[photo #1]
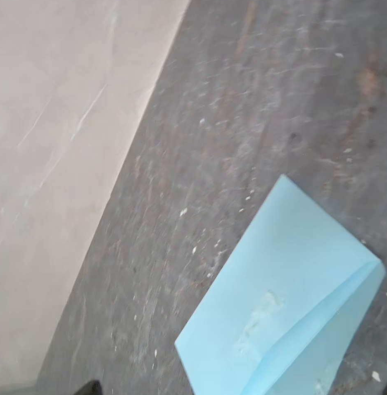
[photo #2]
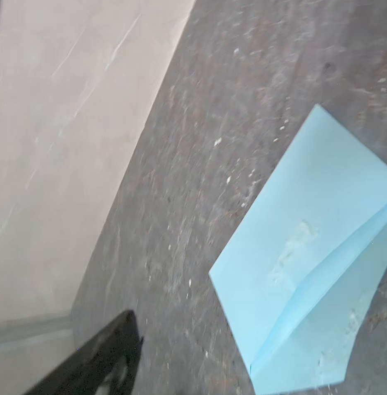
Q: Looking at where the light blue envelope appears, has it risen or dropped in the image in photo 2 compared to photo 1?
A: risen
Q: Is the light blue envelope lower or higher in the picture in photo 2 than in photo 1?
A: higher
